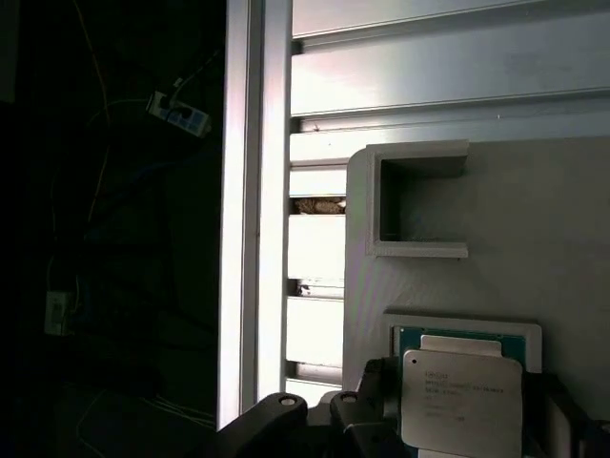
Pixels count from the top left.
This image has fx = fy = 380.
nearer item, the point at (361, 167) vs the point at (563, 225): The point at (563, 225)
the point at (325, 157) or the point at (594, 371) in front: The point at (594, 371)
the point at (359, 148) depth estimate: 185 mm
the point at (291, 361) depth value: 202 mm
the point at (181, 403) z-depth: 1172 mm
